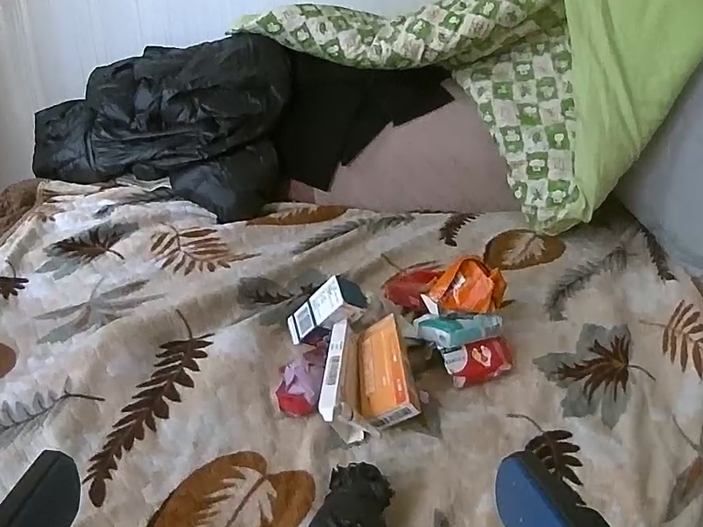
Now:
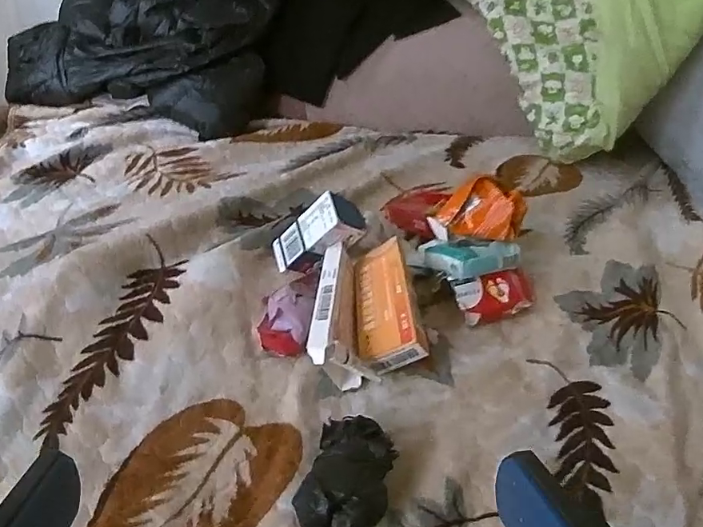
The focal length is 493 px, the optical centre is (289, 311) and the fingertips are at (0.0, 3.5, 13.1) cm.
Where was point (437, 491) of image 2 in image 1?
[427, 522]
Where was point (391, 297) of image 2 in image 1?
[388, 365]
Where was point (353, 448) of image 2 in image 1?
[357, 488]
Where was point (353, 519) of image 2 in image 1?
out of view
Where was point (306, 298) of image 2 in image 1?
[317, 367]
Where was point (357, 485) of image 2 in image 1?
[360, 516]
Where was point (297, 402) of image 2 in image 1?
[310, 454]
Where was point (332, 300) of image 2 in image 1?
[339, 368]
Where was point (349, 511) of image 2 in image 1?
out of view
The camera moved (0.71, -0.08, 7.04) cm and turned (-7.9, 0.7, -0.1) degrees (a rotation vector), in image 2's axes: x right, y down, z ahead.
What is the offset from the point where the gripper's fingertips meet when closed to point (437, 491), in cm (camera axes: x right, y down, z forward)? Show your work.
In image 1: (427, 522)
Lens distortion: too large to triangulate
Estimated depth ≈ 27.4 cm
Right of the camera ≈ 9.0 cm
Down from the camera ≈ 10.9 cm
Offset = (right, down, depth) − fingertips = (9.0, 10.9, 27.4) − (0.0, 3.5, 13.1) = (9.0, 7.4, 14.3) cm
Is that point where the fingertips would close? no
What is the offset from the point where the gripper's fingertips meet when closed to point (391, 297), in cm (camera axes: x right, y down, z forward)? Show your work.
In image 1: (388, 365)
Lens distortion: too large to triangulate
Estimated depth ≈ 36.0 cm
Right of the camera ≈ 7.6 cm
Down from the camera ≈ -1.1 cm
Offset = (right, down, depth) − fingertips = (7.6, -1.1, 36.0) − (0.0, 3.5, 13.1) = (7.6, -4.6, 22.9) cm
Is that point where the fingertips would close? no
